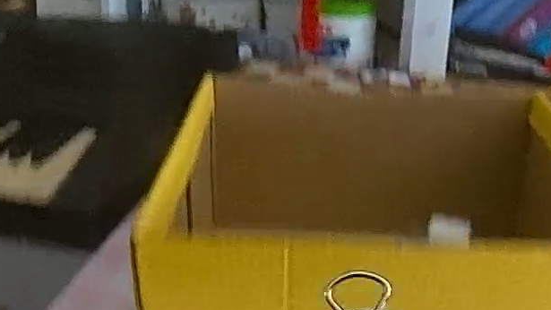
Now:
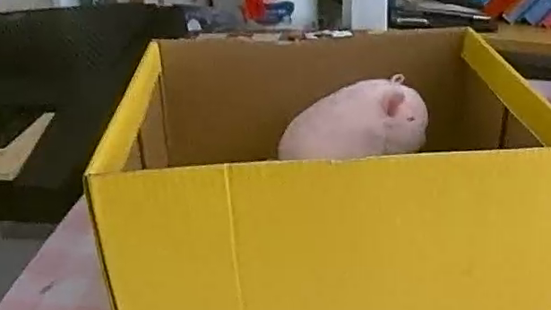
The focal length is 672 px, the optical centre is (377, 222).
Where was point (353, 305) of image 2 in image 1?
out of view
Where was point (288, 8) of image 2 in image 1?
[343, 43]
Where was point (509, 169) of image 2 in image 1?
out of view
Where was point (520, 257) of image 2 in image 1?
out of view
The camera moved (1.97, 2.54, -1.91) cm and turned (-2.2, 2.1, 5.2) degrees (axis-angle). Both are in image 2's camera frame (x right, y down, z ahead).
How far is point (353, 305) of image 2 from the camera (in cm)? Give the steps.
Same point in image 1: out of view, so can't triangulate
Estimated depth ≈ 33.4 cm
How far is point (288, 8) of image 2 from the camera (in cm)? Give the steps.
Same point in image 1: (343, 43)
Lens distortion: too large to triangulate
Estimated depth ≈ 78.7 cm
